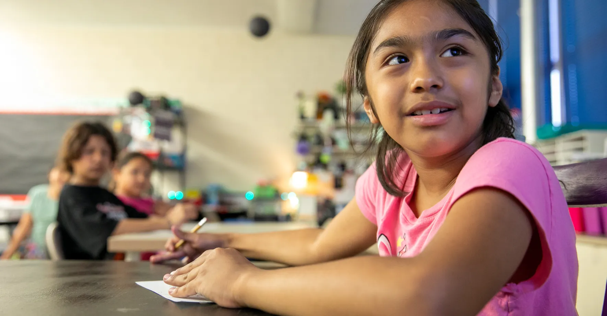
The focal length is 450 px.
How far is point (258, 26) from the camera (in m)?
3.984
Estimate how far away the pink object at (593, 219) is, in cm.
149.6
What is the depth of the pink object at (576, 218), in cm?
155.3
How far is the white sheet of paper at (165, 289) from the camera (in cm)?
67.1
